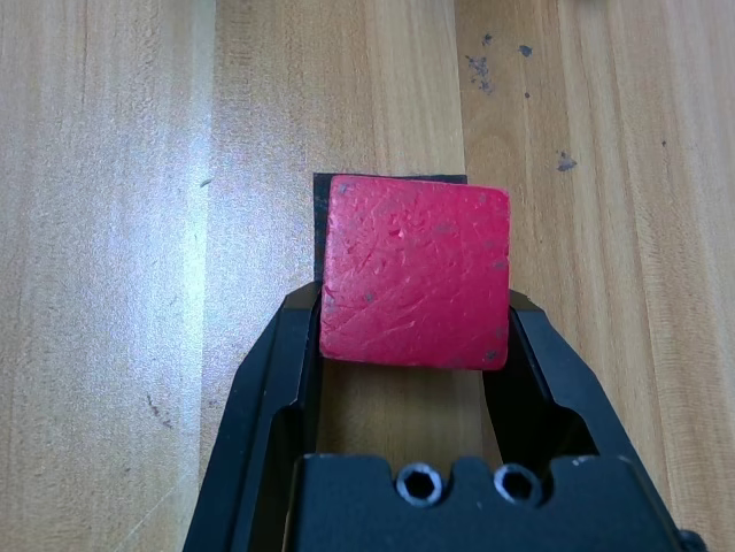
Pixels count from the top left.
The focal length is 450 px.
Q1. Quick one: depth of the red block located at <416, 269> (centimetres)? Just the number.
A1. 9.8

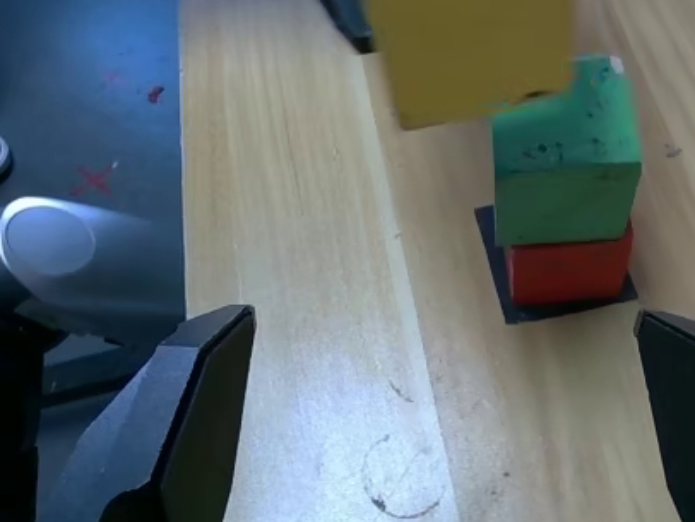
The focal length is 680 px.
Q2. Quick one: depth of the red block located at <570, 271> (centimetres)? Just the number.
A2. 21.9

